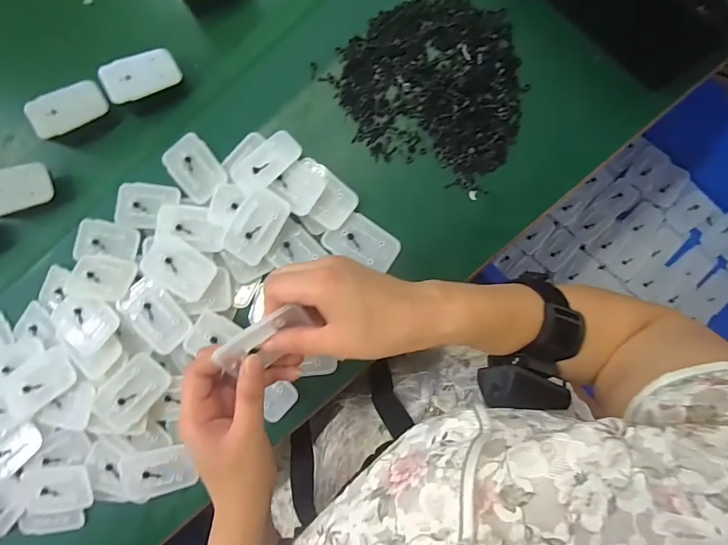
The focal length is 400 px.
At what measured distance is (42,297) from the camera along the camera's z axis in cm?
38.8

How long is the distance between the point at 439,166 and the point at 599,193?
1.398 ft

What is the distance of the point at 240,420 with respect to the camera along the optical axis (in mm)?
272

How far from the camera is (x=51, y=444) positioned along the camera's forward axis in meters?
0.377

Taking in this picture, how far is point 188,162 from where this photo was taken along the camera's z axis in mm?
388

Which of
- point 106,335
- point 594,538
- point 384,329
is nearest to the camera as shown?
point 594,538

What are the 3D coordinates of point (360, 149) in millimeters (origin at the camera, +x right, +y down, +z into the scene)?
(-4, -121, 391)

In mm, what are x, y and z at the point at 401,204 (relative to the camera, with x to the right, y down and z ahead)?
(36, -67, 392)

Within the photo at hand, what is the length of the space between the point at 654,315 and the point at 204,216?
15.00 inches

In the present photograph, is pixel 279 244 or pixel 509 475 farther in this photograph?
pixel 279 244

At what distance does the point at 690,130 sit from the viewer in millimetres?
615

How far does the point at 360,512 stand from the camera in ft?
0.789

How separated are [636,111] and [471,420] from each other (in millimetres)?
339

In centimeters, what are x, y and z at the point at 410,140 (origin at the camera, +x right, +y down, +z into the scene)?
(4.4, -12.9, 39.1)

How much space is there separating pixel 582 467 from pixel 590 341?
0.135m

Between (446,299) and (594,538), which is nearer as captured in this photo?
(594,538)

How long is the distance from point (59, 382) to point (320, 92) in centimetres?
36.8

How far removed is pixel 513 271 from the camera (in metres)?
0.672

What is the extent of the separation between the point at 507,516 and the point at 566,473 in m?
0.035

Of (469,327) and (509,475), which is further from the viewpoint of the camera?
(469,327)

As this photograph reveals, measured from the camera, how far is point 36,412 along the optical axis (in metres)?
0.365

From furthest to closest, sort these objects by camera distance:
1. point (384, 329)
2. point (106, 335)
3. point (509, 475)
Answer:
point (106, 335) > point (384, 329) > point (509, 475)

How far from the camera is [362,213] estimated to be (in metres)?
0.388
